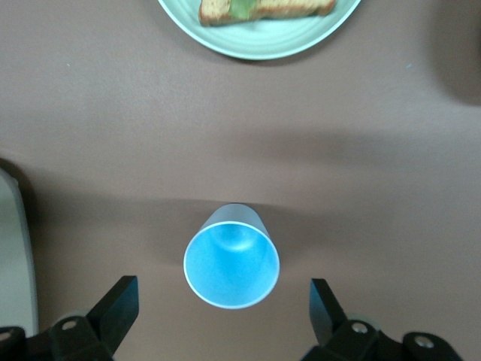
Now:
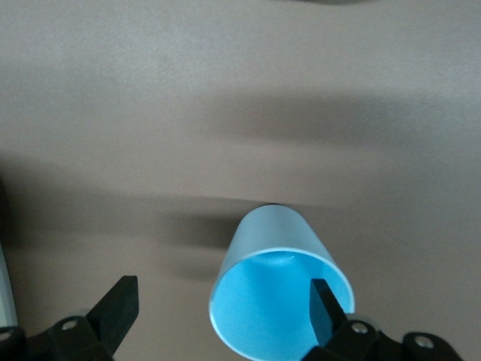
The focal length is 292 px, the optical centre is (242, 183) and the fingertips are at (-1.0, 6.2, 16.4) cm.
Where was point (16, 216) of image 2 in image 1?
[41, 217]
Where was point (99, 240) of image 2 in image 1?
[105, 234]
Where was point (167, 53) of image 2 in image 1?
[156, 98]
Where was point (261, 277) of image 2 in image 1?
[223, 254]
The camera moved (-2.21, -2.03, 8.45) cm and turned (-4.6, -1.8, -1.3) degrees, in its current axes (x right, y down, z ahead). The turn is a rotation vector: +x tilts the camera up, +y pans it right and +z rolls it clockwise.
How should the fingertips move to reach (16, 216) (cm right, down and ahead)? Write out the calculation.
Match in image 1: (41, 217)
Lens distortion: small
Corrected for the turn = (41, 217) rotated by (4.6, 1.8, 1.3) degrees = (55, 189)
Shift in x = 55 - 16 = 39 px
Pixels from centre = 55 - 242 = -187 px
Depth = (focal length · move right - pixels from centre · move ahead) / shift = (292 · (-2.21) - (-187) · 8.45) / 39 = (-645.32 - (-1580.15)) / 39 = 934.83 / 39 = 24.0 cm
Right of the camera ≈ -18.9 cm
Down from the camera ≈ 2.8 cm
Offset = (right, down, depth) - fingertips = (-18.9, 2.8, 24.0) - (-1.0, 6.2, 16.4) = (-17.9, -3.4, 7.6) cm
Would the fingertips close on that exact spot? no
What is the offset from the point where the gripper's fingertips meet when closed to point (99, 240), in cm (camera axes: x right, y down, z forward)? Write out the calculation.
Match in image 1: (105, 234)
Lens distortion: small
Corrected for the turn = (105, 234) rotated by (4.6, 1.8, 1.3) degrees = (117, 207)
Shift in y = 207 - 240 = -33 px
Pixels from centre = 207 - 183 = 24 px
Depth = (focal length · move down - pixels from centre · move ahead) / shift = (292 · (-2.03) - 24 · 8.45) / (-33) = (-592.76 - 202.8) / (-33) = -795.56 / (-33) = 24.1 cm
Right of the camera = (x - centre x) · depth / focal length = (99 - 242) · 24.1 / 292 = -11.8 cm
Down from the camera = (y - centre y) · depth / focal length = (240 - 183) · 24.1 / 292 = 4.7 cm
Offset = (right, down, depth) - fingertips = (-11.8, 4.7, 24.1) - (-1.0, 6.2, 16.4) = (-10.8, -1.5, 7.7) cm
Would the fingertips close on that exact spot? no
